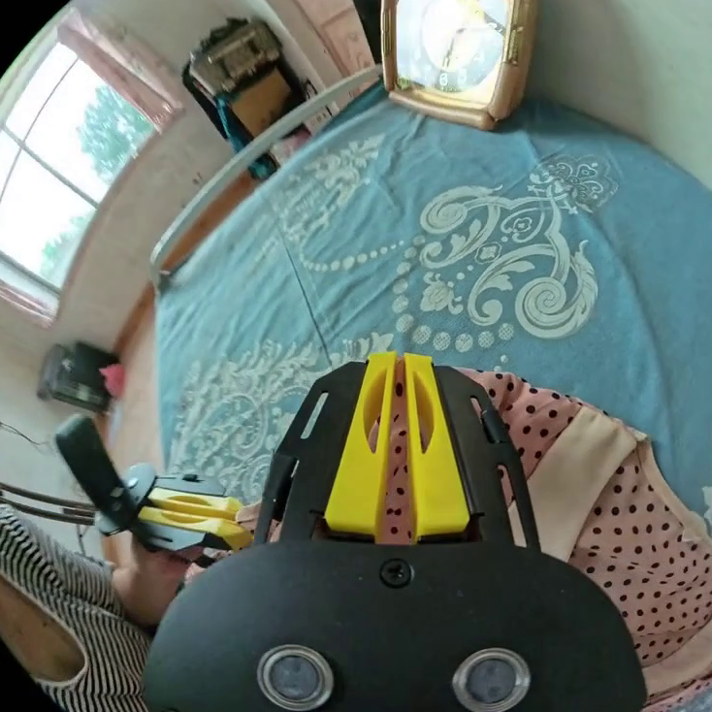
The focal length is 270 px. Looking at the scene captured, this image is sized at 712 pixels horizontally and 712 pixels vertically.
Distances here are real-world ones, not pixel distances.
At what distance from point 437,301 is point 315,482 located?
0.723 ft

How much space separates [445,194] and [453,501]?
34.0 cm

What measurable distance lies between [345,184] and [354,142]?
15.0 centimetres

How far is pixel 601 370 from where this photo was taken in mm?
152

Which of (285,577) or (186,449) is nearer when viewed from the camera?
(285,577)

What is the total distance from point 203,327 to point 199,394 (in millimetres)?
133

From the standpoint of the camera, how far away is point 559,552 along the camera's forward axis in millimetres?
121

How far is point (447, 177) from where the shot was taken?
0.30m

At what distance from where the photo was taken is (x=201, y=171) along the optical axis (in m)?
1.87

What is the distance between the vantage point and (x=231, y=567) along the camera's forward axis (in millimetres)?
44

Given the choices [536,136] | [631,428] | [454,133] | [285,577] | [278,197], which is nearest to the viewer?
[285,577]

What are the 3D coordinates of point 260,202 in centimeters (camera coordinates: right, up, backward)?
(-22.3, 34.0, -54.0)

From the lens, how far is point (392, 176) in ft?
1.14

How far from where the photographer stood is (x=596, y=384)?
5.98 inches

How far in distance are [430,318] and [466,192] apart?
17.4 cm

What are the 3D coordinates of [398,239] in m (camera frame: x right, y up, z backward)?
(0.047, 0.138, -0.301)

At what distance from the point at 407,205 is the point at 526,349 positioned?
0.775 feet

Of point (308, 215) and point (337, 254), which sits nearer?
point (337, 254)

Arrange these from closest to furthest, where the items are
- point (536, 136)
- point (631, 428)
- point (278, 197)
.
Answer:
1. point (631, 428)
2. point (536, 136)
3. point (278, 197)

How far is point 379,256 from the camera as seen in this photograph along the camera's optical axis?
0.31 metres

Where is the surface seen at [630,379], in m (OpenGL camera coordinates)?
(0.205, -0.017, -0.136)

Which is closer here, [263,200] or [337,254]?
[337,254]

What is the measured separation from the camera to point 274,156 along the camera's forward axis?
1.52 m
